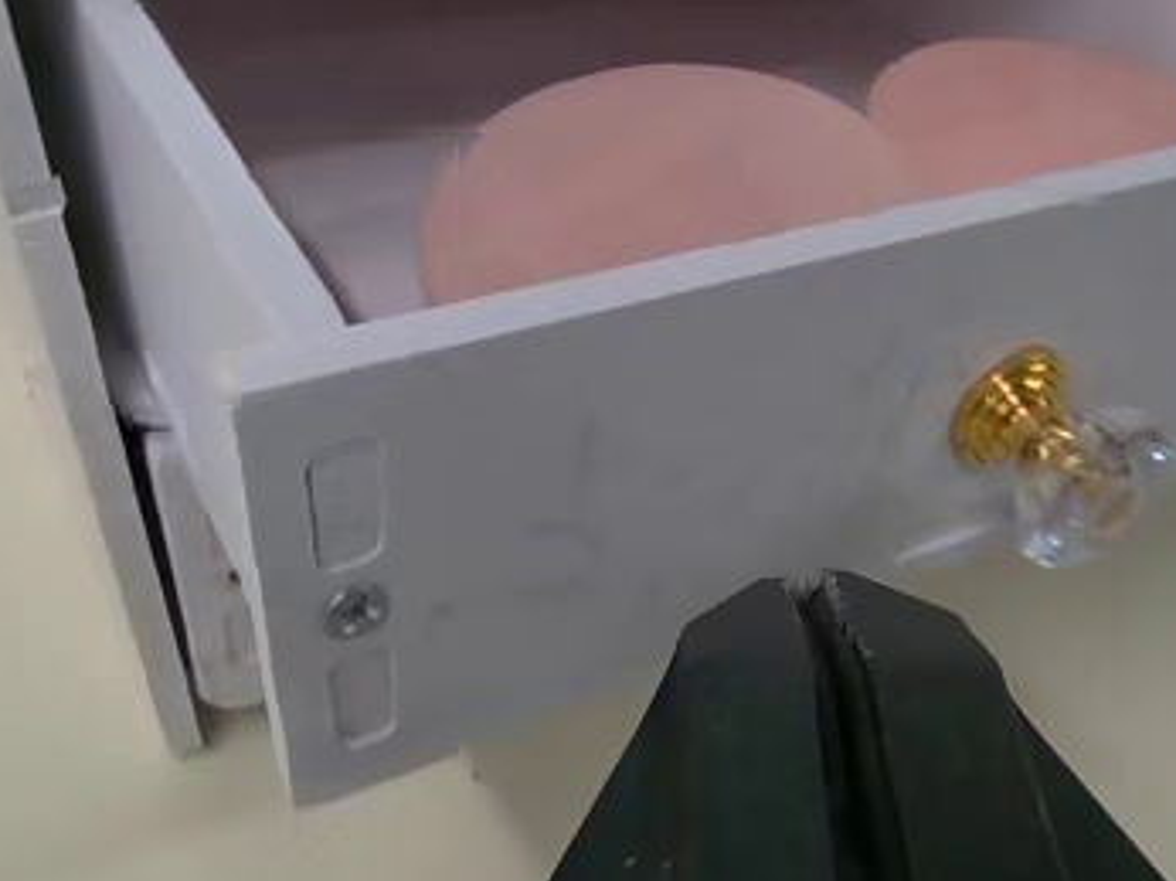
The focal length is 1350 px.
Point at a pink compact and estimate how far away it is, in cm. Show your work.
Pixel: (627, 164)
Edges: (426, 208), (862, 116)
Size in pixels = √((862 − 426)² + (208 − 116)²) = 446 px
True size ≈ 4.9 cm
Distance = focal length × true size ÷ size in pixels = 1350 × 4.9 ÷ 446 = 14.8 cm
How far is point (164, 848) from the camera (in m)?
0.195
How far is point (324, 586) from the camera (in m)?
0.103
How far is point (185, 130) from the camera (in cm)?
11.2
